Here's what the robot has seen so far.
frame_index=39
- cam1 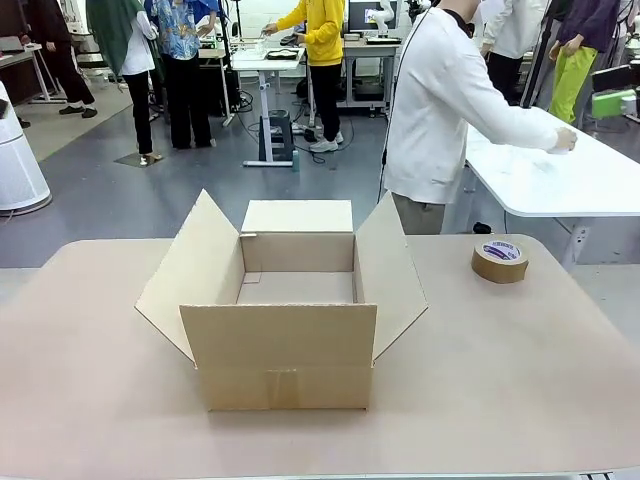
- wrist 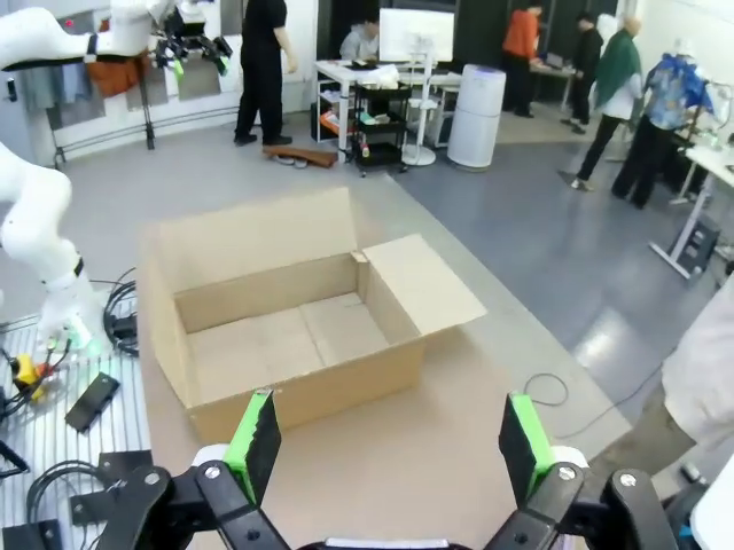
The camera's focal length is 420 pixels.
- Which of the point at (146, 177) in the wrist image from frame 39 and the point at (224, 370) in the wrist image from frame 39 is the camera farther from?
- the point at (146, 177) in the wrist image from frame 39
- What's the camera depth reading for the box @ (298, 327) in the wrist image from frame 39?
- about 0.76 m
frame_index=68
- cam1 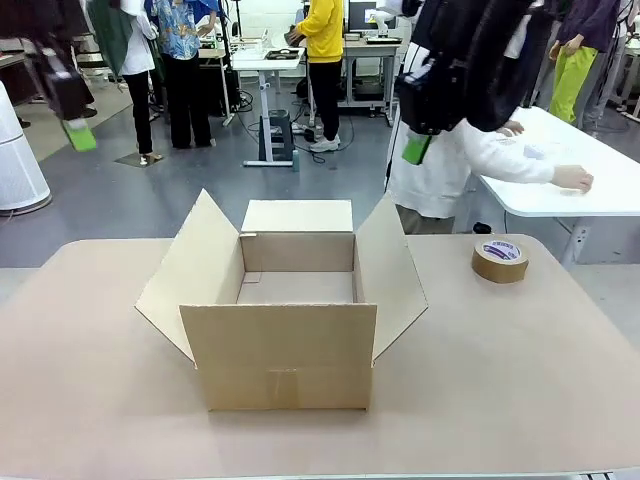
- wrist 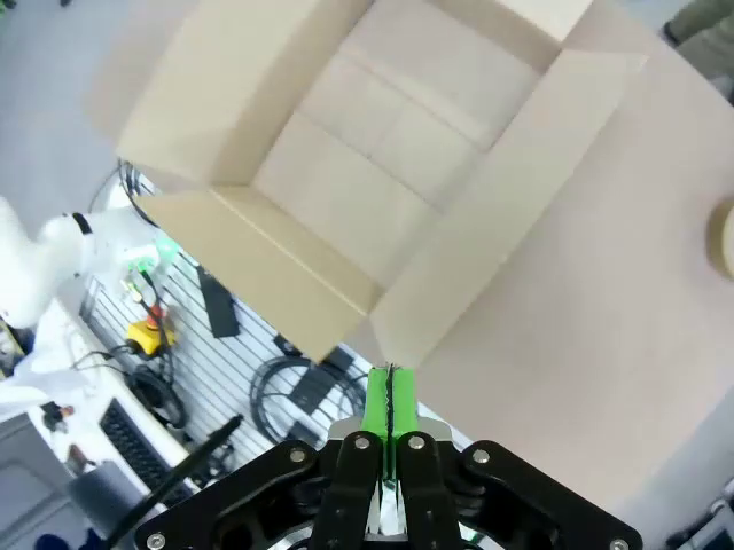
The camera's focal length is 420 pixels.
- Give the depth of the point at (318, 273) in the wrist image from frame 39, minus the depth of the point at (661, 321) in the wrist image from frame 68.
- 0.33 m
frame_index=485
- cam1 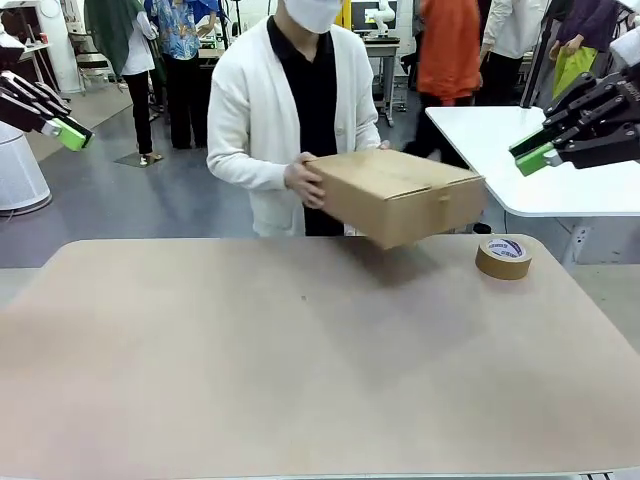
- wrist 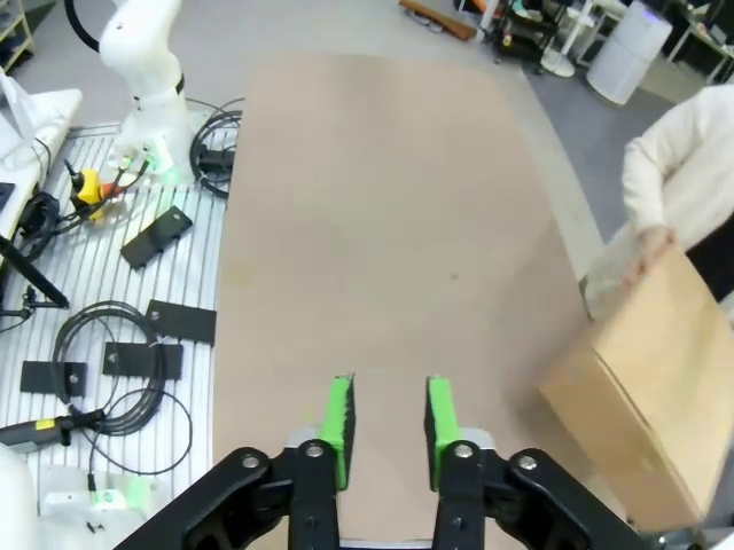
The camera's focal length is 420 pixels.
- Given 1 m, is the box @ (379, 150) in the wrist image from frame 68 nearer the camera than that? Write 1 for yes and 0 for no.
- 1
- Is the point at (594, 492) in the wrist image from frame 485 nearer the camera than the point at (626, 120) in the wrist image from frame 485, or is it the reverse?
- the point at (594, 492) in the wrist image from frame 485
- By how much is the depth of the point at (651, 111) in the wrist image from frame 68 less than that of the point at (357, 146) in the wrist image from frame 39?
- 2.76 m
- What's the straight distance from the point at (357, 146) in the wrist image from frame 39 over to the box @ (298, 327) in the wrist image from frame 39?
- about 2.67 m
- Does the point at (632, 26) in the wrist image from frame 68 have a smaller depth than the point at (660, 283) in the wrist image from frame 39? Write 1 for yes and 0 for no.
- 1
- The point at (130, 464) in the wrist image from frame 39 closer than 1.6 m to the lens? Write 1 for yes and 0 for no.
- 1
